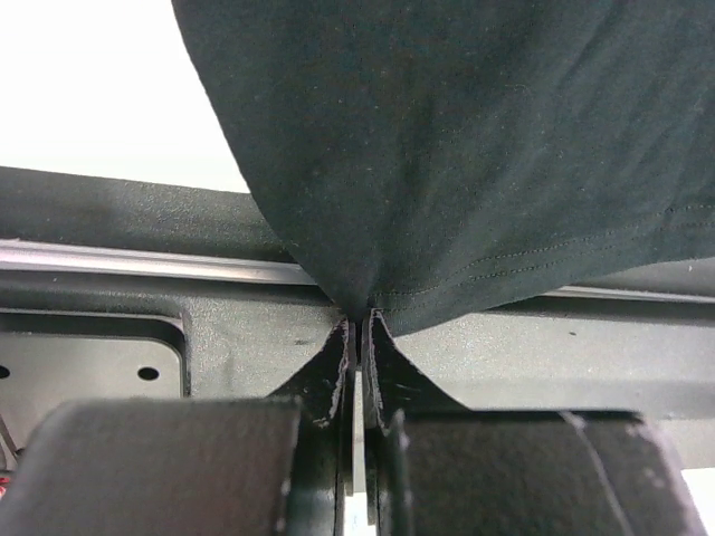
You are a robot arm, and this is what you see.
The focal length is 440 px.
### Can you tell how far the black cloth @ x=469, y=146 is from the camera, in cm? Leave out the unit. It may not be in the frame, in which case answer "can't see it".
12

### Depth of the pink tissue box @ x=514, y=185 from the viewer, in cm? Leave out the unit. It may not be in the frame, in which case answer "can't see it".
can't see it

